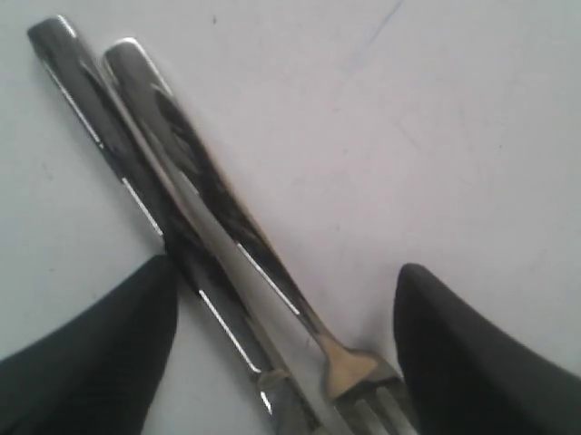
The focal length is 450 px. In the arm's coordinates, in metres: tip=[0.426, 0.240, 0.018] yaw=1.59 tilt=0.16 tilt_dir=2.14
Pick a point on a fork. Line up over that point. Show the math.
Fork: at (364, 387)
Going straight down, the gripper lands at: (288, 299)
Offset right in the image ~ 0.024 m
Offset up in the image ~ -0.028 m
Image right, in the arm's axes = (cos(yaw), sin(yaw)) = (cos(1.59), sin(1.59)) = (-0.019, 1.000)
Image up, in the arm's axes = (-sin(yaw), cos(yaw)) = (-1.000, -0.019)
Move = offset right * image right + offset up * image up = 0.024 * (-0.019, 1.000) + (-0.028) * (-1.000, -0.019) = (0.028, 0.025) m
Goal = tip + move = (0.426, 0.240) + (0.028, 0.025) = (0.454, 0.265) m
Length of the move = sqrt(0.028**2 + 0.025**2) = 0.038 m
Lined up before the move (within 0.02 m)? 0.038 >= 0.02, so no
